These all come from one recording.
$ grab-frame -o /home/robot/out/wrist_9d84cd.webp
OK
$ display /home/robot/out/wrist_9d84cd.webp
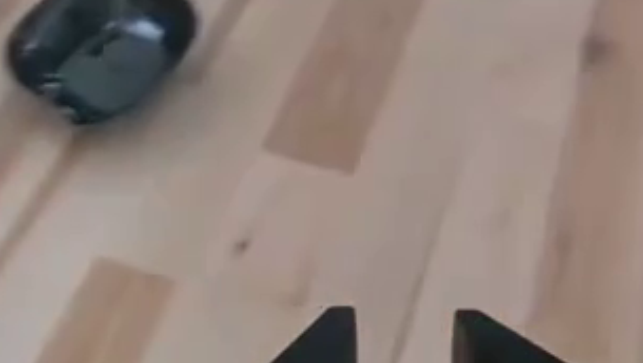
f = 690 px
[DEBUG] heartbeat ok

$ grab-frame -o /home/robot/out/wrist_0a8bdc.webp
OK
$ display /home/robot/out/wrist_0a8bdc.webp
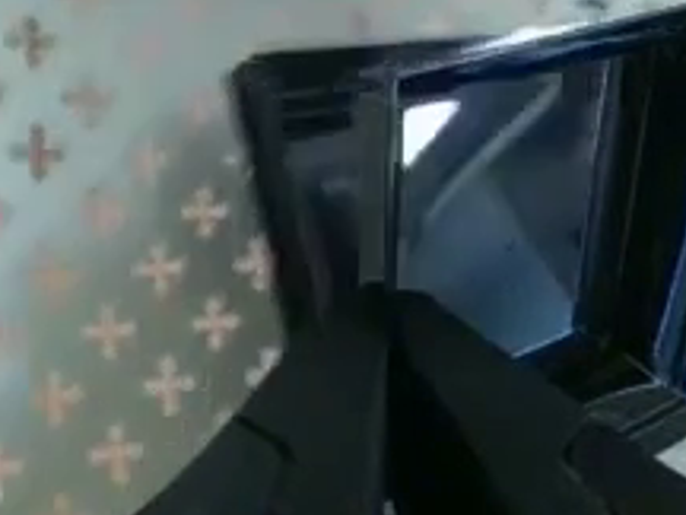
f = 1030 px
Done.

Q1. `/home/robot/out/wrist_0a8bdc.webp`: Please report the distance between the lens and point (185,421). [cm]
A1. 14.3 cm

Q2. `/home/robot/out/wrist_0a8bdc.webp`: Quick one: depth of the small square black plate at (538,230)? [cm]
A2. 13.4 cm

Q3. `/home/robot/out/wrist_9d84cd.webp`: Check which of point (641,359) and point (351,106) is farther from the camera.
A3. point (351,106)

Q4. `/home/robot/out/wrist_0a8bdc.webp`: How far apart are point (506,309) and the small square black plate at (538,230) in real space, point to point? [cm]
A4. 1.1 cm

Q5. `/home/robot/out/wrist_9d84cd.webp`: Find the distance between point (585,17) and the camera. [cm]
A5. 37.2 cm

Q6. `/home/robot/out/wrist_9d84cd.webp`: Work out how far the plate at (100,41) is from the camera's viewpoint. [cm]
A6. 33.8 cm

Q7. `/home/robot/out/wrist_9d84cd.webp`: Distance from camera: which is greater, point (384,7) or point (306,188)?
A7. point (384,7)

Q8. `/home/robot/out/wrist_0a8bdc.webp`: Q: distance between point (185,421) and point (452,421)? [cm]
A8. 7.1 cm

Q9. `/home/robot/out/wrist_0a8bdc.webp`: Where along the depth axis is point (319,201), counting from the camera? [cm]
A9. 13.7 cm

